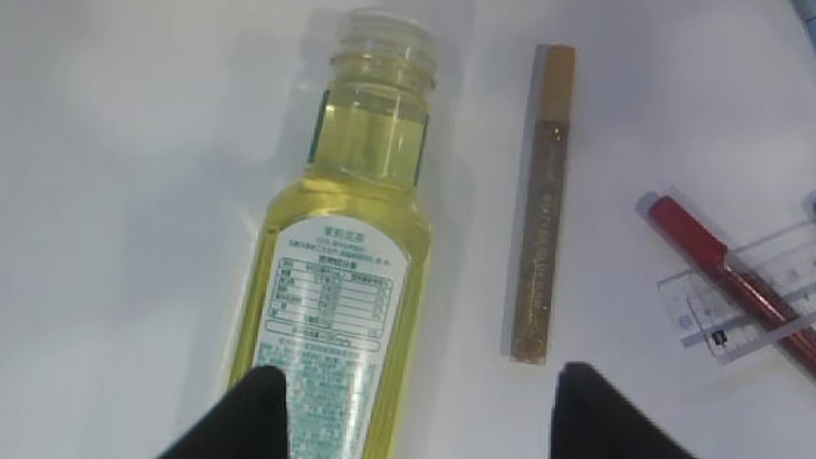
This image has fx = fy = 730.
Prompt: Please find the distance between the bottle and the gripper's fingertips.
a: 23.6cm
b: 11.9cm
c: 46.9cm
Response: b

